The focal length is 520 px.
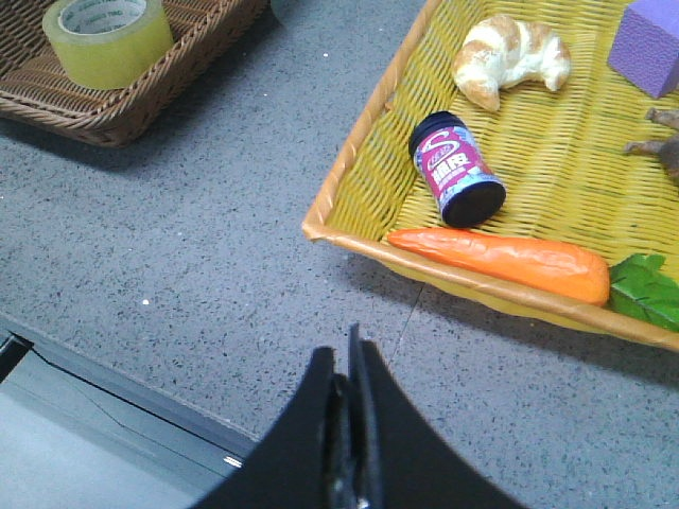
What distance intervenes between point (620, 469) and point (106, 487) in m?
1.124

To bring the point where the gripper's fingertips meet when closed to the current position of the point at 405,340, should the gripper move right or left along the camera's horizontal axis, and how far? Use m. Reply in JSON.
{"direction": "right", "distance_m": 0.043}

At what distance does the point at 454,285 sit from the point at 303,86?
0.294 meters

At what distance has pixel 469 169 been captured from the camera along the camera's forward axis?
358 mm

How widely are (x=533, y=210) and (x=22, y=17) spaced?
0.536 m

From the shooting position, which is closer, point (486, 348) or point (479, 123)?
point (486, 348)

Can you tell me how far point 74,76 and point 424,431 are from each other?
1.753 ft

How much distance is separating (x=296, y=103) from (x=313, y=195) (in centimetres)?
12.2

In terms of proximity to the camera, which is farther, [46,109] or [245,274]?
[46,109]

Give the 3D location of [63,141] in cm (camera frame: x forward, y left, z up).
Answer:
(48.5, 25.1, 9.3)

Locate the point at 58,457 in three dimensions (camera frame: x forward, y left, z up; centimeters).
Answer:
(116.9, 61.6, -47.8)

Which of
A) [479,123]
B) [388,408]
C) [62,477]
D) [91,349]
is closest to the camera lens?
[388,408]

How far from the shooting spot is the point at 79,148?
477 mm

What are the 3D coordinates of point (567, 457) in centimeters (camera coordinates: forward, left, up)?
(29.6, -13.0, -12.1)

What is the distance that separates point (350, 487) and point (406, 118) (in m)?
0.358

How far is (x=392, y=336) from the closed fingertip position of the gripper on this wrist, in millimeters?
235

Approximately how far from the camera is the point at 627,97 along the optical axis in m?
0.462

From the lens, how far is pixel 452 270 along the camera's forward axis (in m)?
0.295

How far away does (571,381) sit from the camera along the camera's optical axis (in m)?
0.323

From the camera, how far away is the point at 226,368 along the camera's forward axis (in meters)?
0.340

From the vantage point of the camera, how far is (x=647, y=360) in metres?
0.328

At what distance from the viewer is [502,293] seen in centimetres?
28.7

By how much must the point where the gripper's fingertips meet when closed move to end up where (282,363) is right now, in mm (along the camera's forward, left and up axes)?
(224, 38, -47)

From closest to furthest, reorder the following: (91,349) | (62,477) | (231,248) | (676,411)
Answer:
(676,411)
(91,349)
(231,248)
(62,477)

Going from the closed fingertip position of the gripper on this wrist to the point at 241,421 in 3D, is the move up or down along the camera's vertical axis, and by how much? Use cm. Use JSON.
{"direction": "down", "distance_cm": 7.7}

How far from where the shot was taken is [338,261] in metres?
0.386

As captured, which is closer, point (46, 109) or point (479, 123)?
point (46, 109)
